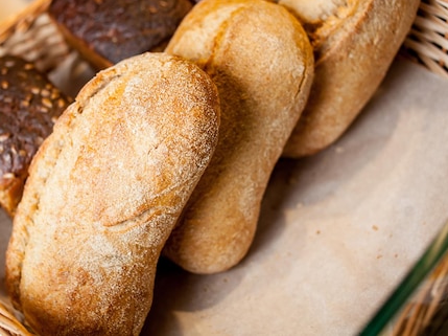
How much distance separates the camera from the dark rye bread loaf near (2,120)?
~70.2 centimetres
